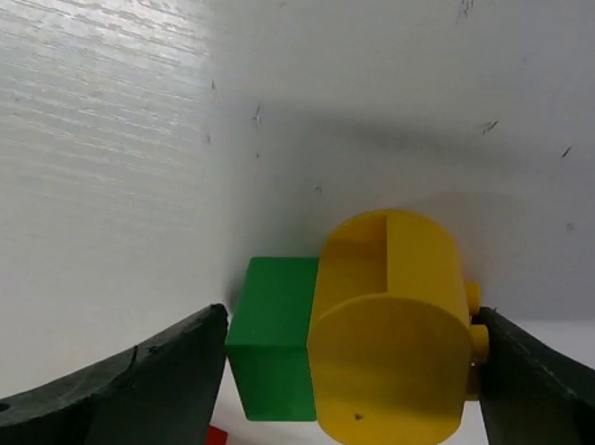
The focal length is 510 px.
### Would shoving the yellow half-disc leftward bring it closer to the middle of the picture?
Yes

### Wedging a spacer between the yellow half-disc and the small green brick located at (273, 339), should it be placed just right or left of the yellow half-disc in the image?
Left

